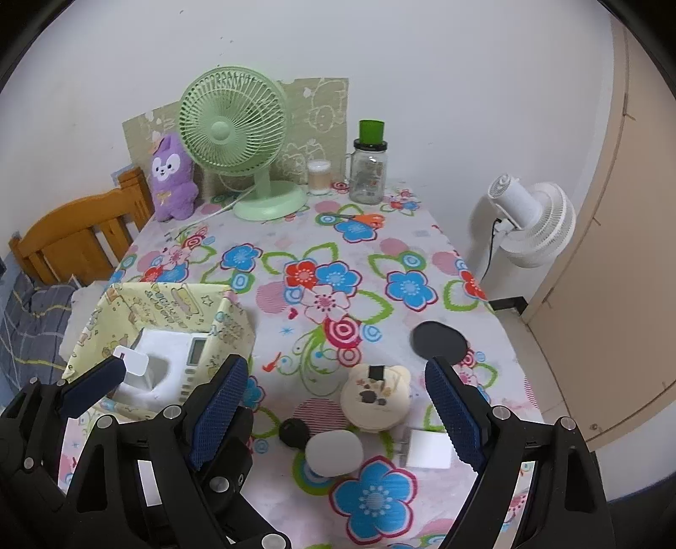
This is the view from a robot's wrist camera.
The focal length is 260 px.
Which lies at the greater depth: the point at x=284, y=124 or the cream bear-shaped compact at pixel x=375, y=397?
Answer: Checking the point at x=284, y=124 against the cream bear-shaped compact at pixel x=375, y=397, the farther from the camera turns out to be the point at x=284, y=124.
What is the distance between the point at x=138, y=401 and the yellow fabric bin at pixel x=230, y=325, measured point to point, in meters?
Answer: The distance from the point at x=138, y=401 to the yellow fabric bin at pixel x=230, y=325 is 0.181 m.
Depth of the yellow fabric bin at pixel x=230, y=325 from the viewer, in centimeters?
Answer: Seen from the camera, the yellow fabric bin at pixel x=230, y=325 lies at a depth of 24.2 cm.
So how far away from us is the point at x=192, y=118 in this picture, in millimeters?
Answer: Measured from the camera, the point at x=192, y=118 is 323 mm away.
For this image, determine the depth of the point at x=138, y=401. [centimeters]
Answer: Seen from the camera, the point at x=138, y=401 lies at a depth of 23.7 cm.
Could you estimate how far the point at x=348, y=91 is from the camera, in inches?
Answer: The z-distance from the camera to the point at x=348, y=91 is 19.1 in.
